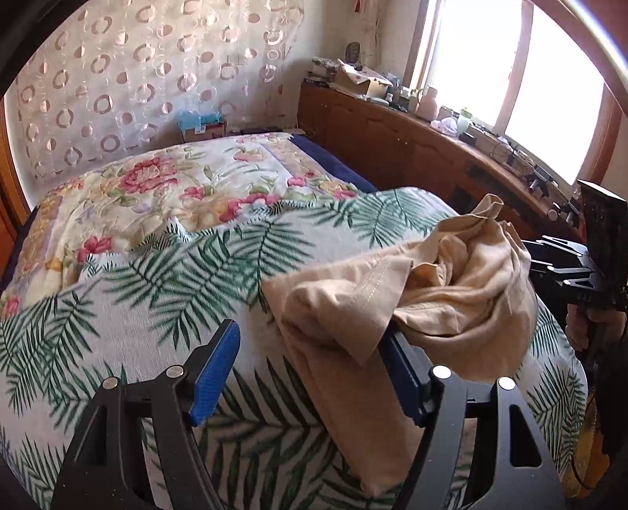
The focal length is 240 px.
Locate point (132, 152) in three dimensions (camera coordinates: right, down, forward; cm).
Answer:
(-121.6, -77.0, 122.2)

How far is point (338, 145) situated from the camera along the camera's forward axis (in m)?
1.567

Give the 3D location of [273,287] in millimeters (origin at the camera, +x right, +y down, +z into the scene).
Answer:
(-25, 17, 173)

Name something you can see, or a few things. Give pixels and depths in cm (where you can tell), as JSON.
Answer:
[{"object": "floral quilt", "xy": [188, 184], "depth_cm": 72.1}, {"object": "wooden cabinet", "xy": [411, 145], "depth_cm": 112.4}, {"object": "palm-leaf bedspread", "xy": [164, 298], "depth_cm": 16.1}, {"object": "beige garment", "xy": [423, 298]}]

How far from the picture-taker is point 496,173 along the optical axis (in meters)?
0.810

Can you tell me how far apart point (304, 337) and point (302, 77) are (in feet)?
6.774

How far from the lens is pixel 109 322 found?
0.456ft

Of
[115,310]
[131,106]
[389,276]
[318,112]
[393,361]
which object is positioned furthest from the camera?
[318,112]

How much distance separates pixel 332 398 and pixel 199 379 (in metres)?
0.084

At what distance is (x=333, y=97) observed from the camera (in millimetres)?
1412

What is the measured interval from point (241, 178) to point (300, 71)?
1.414 m

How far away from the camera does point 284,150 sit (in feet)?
3.352

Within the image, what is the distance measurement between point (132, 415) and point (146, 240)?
566 millimetres

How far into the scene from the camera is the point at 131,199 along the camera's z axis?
0.631m

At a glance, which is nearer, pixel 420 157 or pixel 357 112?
pixel 420 157

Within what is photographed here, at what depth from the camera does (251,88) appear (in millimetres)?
1395

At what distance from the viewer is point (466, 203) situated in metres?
1.005

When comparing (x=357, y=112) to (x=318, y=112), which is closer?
(x=357, y=112)
